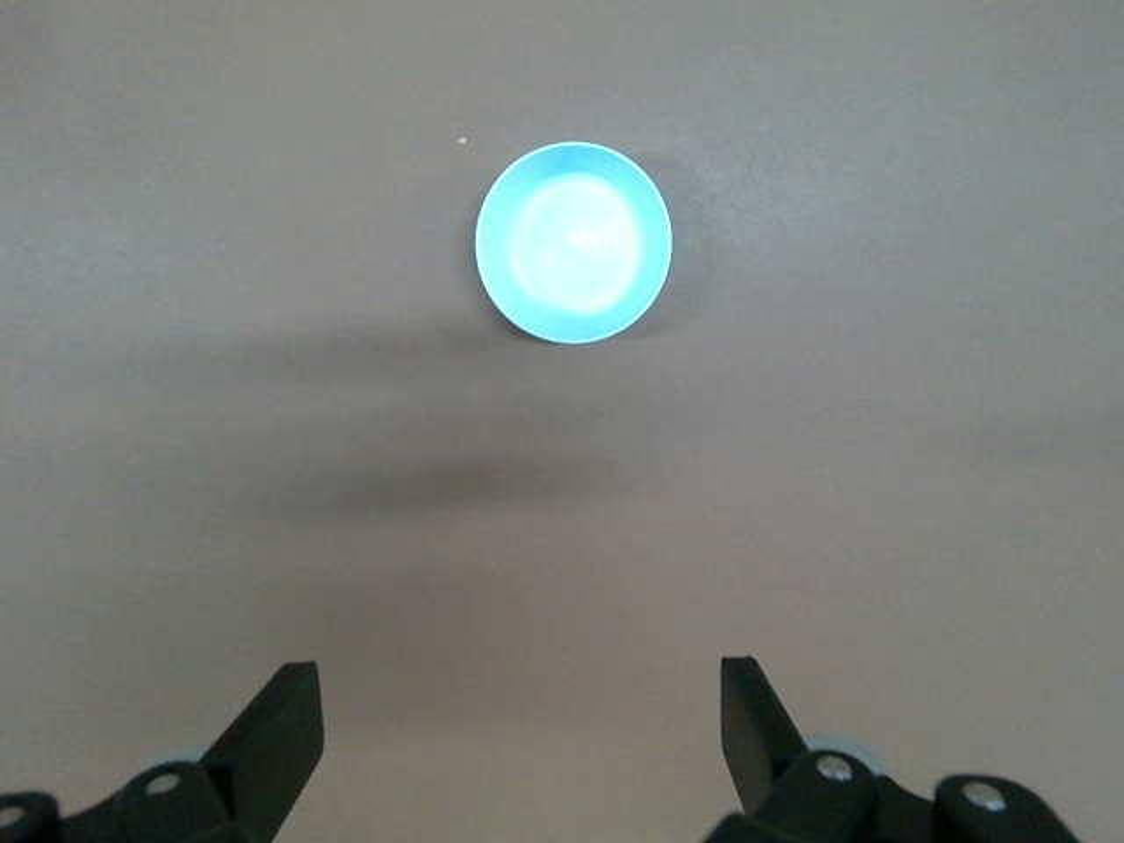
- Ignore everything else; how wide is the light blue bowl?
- 12.4cm.
